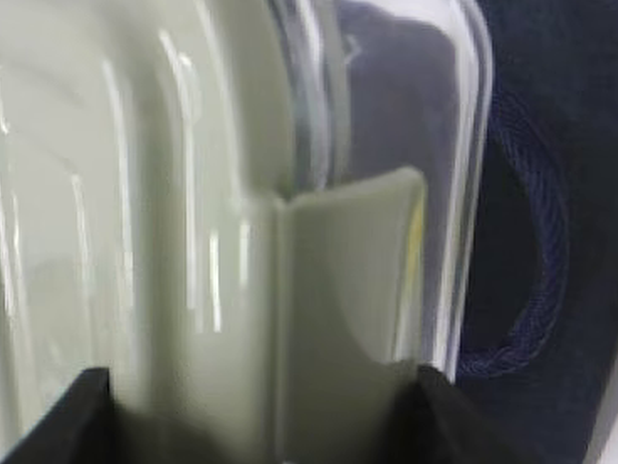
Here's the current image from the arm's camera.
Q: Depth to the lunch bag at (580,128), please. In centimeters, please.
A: roughly 35 centimeters
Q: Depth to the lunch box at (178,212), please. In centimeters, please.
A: roughly 9 centimeters
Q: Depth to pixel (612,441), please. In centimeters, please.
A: roughly 39 centimeters
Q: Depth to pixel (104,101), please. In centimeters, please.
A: roughly 9 centimeters
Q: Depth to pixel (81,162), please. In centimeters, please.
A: roughly 11 centimeters
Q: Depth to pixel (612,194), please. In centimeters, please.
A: roughly 37 centimeters
